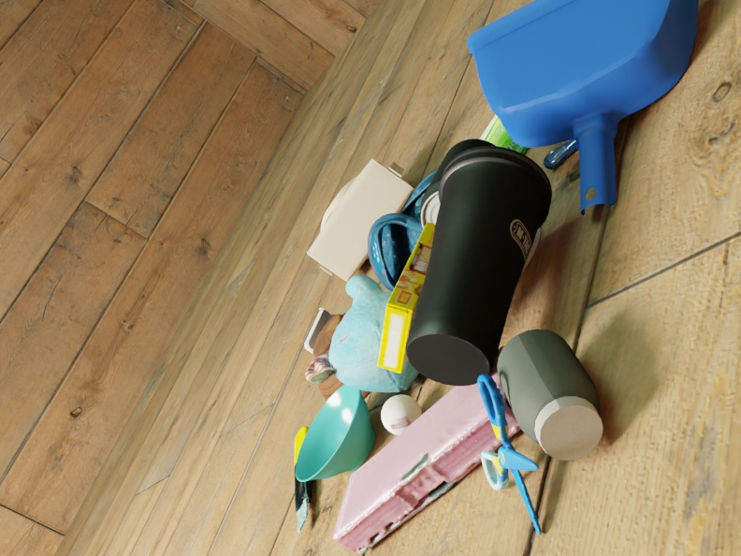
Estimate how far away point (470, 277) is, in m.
0.70
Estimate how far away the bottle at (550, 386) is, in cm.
61.5
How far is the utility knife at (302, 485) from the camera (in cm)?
102.3
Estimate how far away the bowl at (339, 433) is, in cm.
93.5
